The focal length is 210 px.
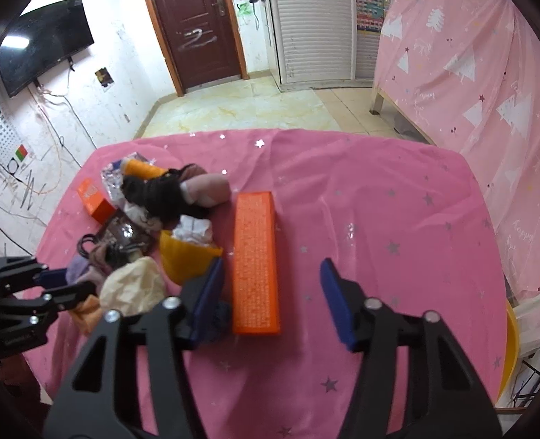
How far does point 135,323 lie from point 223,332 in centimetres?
6.1

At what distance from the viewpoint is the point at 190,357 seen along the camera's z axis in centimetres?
10.9

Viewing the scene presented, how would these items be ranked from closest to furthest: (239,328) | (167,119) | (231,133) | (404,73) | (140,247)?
(239,328) < (140,247) < (231,133) < (404,73) < (167,119)

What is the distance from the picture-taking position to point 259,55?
192.0cm

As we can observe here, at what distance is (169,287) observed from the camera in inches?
5.42

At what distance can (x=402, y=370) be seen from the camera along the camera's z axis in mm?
87

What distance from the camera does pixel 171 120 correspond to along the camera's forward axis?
6.019 feet

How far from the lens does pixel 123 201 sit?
0.157 meters

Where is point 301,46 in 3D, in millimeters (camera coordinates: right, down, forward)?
(279, -1549, 1418)

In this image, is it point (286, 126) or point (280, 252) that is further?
point (286, 126)

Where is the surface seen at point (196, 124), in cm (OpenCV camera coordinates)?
(-66.0, -84.3, 168.8)

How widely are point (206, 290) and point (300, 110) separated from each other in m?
1.794

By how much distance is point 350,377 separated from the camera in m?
0.093

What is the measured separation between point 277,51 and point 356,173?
6.368 ft

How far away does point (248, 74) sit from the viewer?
83.78 inches

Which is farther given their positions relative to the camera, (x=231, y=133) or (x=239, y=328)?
(x=231, y=133)

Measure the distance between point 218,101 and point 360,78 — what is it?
1518 mm

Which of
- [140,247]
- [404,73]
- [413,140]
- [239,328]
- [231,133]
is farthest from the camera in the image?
[413,140]

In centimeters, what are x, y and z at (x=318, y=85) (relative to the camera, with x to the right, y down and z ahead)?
(48.0, -132.9, 176.9)

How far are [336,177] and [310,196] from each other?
31 mm

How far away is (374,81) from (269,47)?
1.118 m

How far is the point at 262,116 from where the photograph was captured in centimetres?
159.5

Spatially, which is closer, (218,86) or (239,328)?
(239,328)
